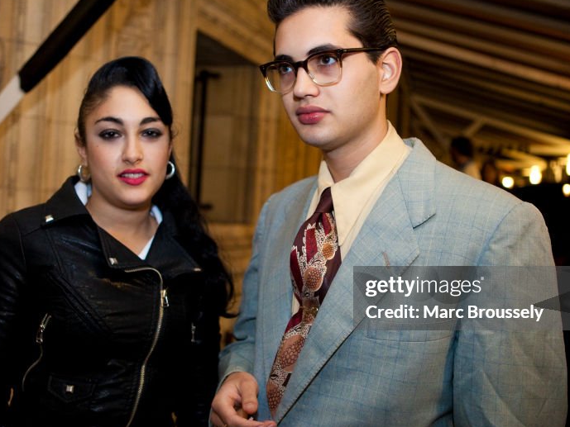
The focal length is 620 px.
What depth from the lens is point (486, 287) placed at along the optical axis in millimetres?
1389

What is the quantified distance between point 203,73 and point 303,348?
18.1 feet

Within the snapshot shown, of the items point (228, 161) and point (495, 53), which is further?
point (495, 53)

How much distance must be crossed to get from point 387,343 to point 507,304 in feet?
0.92

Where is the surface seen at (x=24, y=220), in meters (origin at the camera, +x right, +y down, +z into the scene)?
(-0.79, 0.02, 1.86)

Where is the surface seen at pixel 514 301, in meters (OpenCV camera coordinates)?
(0.50, 0.19, 1.36)

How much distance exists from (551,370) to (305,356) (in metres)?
0.55

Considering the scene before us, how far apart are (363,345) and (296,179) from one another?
6.26 m

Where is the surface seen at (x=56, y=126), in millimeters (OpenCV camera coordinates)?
(-1313, -499, 3524)

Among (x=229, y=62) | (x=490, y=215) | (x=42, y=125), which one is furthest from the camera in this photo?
(x=229, y=62)

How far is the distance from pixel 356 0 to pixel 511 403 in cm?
103

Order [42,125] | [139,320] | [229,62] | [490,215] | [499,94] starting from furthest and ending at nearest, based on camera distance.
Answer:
[499,94]
[229,62]
[42,125]
[139,320]
[490,215]

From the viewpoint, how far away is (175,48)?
4.65 meters

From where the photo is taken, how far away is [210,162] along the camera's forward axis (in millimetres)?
6799

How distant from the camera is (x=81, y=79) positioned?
3676 mm

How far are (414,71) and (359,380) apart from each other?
11.4 meters

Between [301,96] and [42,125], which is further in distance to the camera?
[42,125]

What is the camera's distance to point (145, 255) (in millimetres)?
2015

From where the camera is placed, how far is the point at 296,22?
1.60 metres

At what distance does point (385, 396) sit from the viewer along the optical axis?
142cm

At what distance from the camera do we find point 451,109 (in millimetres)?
13698

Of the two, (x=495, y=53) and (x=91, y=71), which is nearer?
(x=91, y=71)

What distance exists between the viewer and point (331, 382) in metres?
1.48
